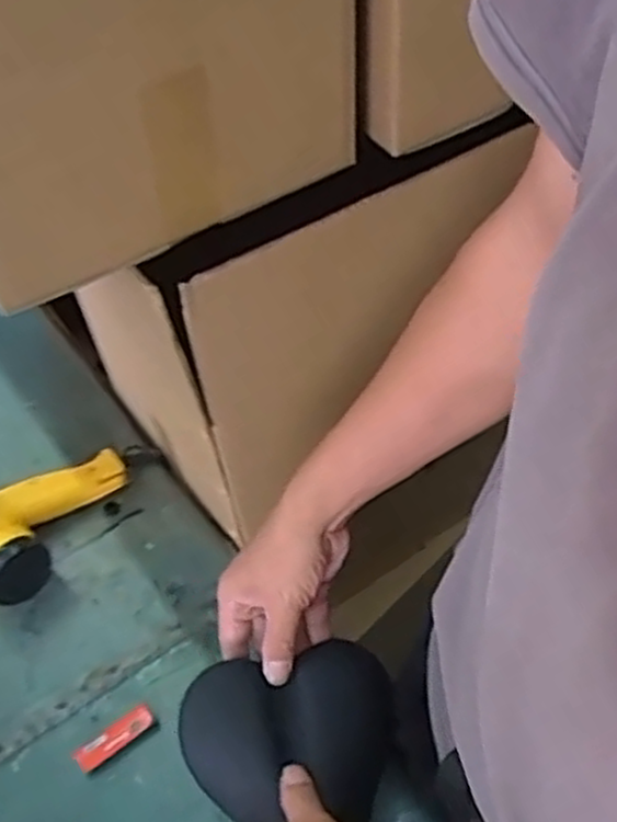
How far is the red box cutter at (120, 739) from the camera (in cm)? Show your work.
Edge pixels: (78, 766), (151, 711)
True size across the view ≈ 8.2 cm
Apparent size = √((151 − 78)² + (766 − 711)²) = 91 px
Focal length ≈ 830 px
Distance from the camera = focal length × true size / apparent size = 830 × 8.2 / 91 = 74.8 cm
